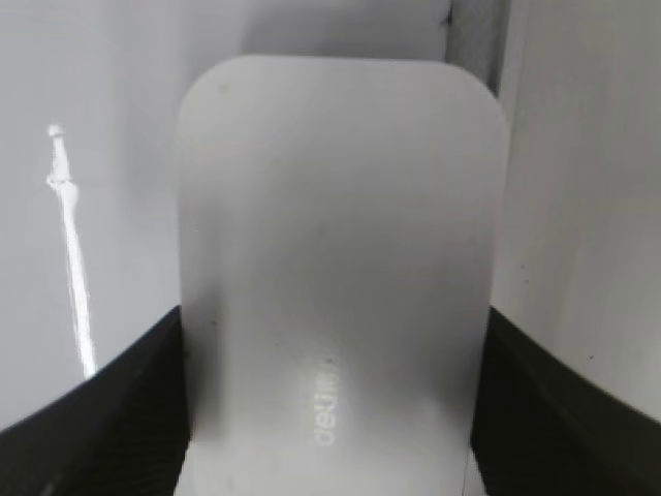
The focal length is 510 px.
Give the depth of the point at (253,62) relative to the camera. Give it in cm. 9.1 cm
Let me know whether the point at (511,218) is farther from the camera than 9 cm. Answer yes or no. Yes
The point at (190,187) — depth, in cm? 9.7 cm
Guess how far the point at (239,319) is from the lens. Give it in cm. 10.2 cm
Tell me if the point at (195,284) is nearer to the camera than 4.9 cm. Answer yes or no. No
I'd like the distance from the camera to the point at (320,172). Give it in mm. 94 mm
